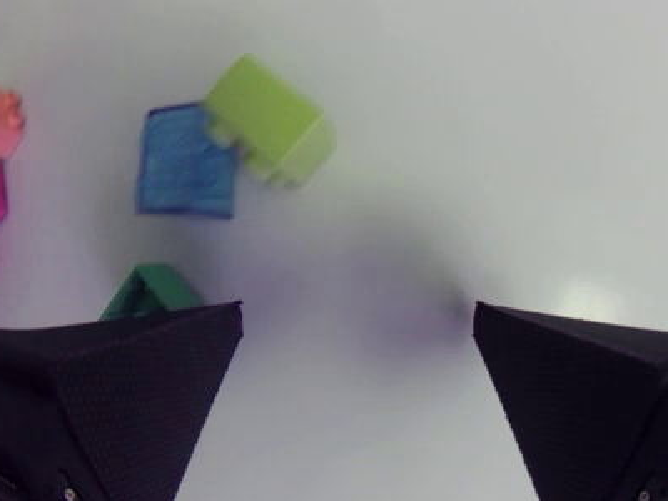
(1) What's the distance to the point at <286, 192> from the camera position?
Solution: 5.0 inches
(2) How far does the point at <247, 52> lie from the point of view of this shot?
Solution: 5.0 inches
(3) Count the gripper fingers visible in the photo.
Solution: Two gripper fingers
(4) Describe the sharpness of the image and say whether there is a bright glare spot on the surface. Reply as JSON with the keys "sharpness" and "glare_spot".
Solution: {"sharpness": "slightly blurry", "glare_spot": true}
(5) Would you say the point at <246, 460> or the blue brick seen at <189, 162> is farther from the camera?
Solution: The point at <246, 460>
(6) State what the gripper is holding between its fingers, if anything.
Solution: The gripper is holding nothing between its fingers.
